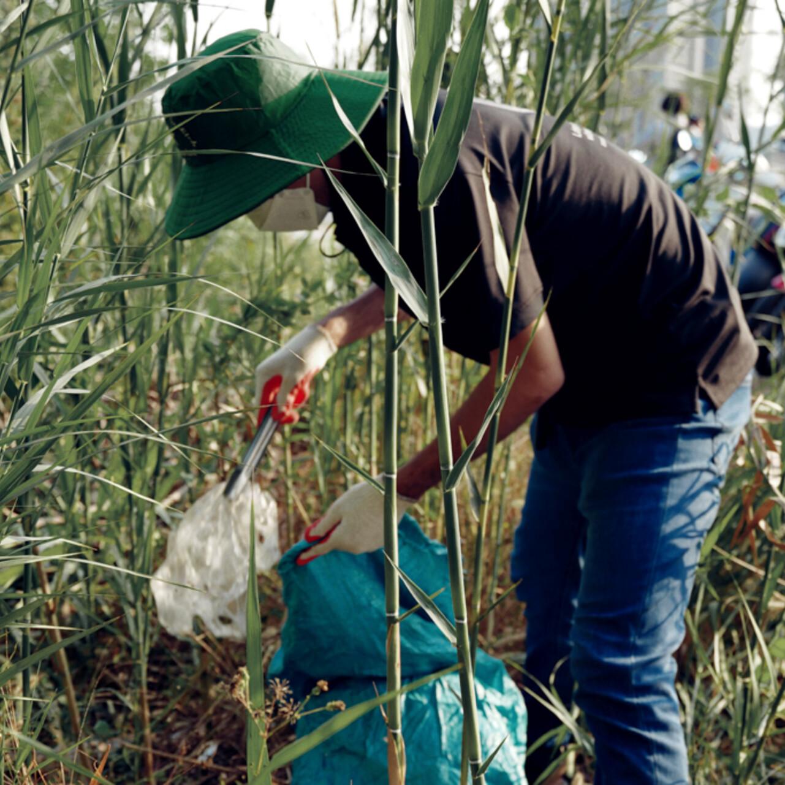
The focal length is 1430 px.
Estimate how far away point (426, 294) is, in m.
1.331
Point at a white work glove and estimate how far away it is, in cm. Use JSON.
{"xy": [352, 524], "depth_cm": 186.5}
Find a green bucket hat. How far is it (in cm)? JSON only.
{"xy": [256, 124], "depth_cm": 174.6}
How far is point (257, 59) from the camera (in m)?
1.728
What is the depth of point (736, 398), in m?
1.981
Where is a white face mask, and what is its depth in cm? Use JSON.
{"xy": [290, 210], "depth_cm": 185.8}
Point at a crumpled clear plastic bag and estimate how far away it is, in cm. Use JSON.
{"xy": [216, 562], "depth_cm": 199.3}
